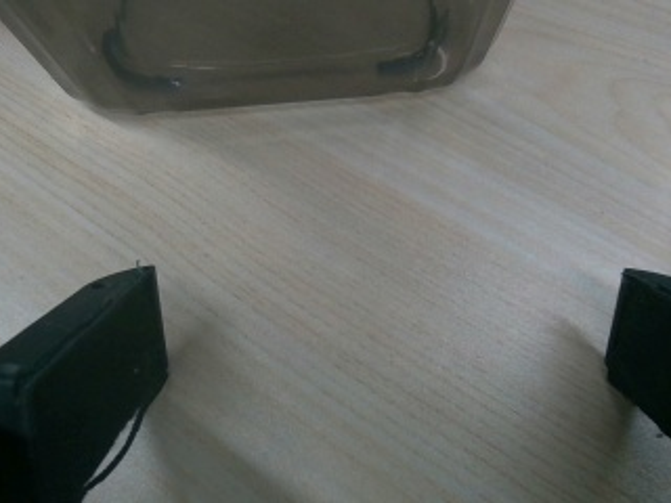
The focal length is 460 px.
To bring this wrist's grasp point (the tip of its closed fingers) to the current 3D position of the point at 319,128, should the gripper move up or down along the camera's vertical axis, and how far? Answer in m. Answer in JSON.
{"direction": "up", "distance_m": 0.041}

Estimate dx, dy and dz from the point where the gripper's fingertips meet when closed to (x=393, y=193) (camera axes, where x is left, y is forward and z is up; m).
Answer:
(-0.004, 0.005, 0.021)

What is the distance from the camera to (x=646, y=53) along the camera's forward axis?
5.42 inches

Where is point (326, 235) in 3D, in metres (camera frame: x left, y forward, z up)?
(0.002, 0.112, 0.004)

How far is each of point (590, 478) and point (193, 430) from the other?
79mm

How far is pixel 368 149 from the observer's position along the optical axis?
0.123m

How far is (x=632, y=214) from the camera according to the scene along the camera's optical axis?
0.368 feet

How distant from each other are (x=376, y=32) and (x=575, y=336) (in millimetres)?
106

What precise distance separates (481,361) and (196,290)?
0.066m

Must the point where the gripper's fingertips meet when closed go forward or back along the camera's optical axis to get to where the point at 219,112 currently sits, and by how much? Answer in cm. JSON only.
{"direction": "forward", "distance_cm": 1.8}

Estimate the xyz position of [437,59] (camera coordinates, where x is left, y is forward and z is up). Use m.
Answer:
(-0.031, 0.137, 0.058)

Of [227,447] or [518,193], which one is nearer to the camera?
[227,447]

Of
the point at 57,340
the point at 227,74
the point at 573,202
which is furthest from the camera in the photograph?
the point at 227,74

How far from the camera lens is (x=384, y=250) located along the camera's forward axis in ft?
0.360

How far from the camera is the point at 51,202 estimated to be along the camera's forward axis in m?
0.118

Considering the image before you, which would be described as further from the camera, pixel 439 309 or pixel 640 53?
pixel 640 53

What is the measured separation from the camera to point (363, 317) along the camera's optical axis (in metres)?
0.102

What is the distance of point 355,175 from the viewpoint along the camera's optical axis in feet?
0.393

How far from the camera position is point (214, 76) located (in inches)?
5.32

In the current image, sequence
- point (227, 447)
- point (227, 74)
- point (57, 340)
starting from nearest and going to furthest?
point (57, 340) → point (227, 447) → point (227, 74)

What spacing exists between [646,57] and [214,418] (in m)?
0.158

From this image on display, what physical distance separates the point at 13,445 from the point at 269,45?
4.94 inches

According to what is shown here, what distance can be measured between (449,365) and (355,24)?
0.360ft

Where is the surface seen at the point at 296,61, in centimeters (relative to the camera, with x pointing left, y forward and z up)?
(1.2, 13.8, 5.8)

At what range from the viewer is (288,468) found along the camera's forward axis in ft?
0.293

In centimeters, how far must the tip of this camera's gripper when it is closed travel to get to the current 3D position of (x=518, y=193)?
4.2

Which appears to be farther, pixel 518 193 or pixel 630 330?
pixel 518 193
